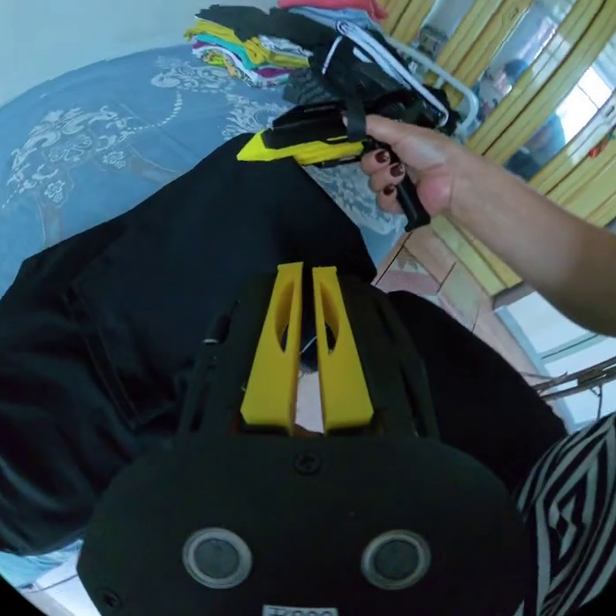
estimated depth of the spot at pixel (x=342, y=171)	18.7 inches
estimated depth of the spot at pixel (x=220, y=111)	17.1 inches
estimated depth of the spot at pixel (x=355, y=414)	2.6 inches
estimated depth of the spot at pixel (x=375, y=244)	17.4 inches
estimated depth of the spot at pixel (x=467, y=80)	28.8 inches
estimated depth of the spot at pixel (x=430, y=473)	1.9 inches
